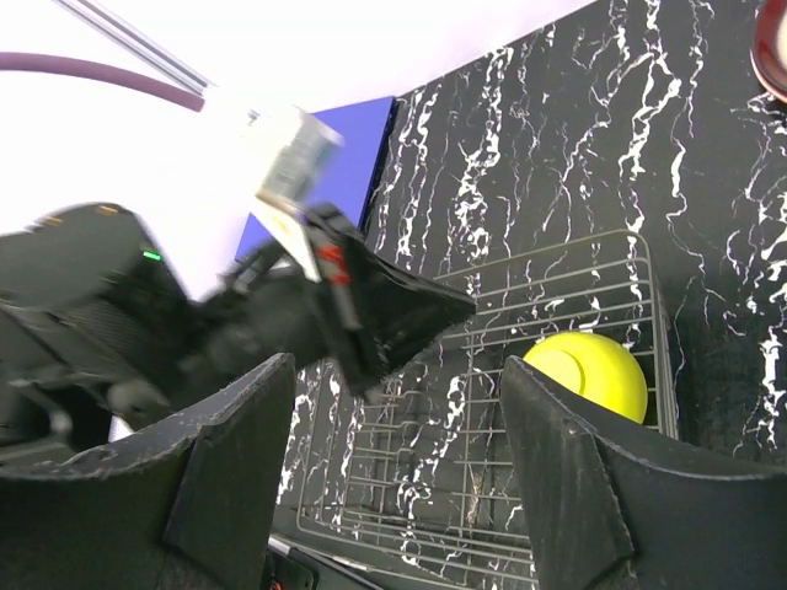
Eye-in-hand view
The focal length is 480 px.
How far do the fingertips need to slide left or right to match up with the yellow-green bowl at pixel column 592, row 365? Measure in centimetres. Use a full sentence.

In the left-right direction, the yellow-green bowl at pixel column 592, row 365 is displaced from the claw by 15.0 cm right.

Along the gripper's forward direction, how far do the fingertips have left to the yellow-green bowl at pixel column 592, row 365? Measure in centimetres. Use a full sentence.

Along the tool axis, the yellow-green bowl at pixel column 592, row 365 sits beyond the tool tip by 11.7 cm.

